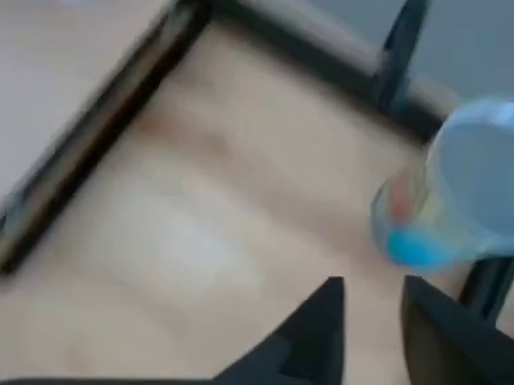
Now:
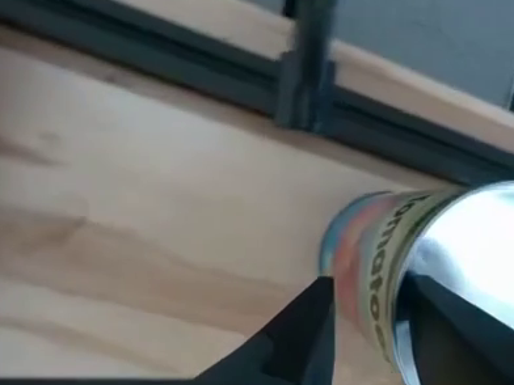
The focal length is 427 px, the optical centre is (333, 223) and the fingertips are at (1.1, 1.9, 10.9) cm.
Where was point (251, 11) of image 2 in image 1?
[364, 48]
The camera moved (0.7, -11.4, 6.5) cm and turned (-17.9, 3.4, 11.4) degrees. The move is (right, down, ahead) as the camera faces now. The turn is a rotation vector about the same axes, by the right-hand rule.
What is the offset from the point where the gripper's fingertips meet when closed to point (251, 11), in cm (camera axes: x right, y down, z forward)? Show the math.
Same point in image 1: (364, 48)
Lens distortion: small
Corrected for the turn = (364, 48) rotated by (17.9, -3.4, -11.4) degrees = (285, -137)
Parallax in y = -137 - 11 = -148 px
Pixels from centre = -137 - 223 = -360 px
Depth = (focal length * move down - pixels from centre * move ahead) / parallax = (427 * (-11.4) - (-360) * 6.5) / (-148) = (-4867.8 - (-2340)) / (-148) = -2527.8 / (-148) = 17.1 cm
Right of the camera = (x - centre x) * depth / focal length = (251 - 333) * 17.1 / 427 = -3.3 cm
Down from the camera = (y - centre y) * depth / focal length = (11 - 223) * 17.1 / 427 = -8.5 cm
Offset = (right, down, depth) - fingertips = (-3.3, -8.5, 17.1) - (1.1, 1.9, 10.9) = (-4.4, -10.4, 6.2) cm
Between the fingers? no
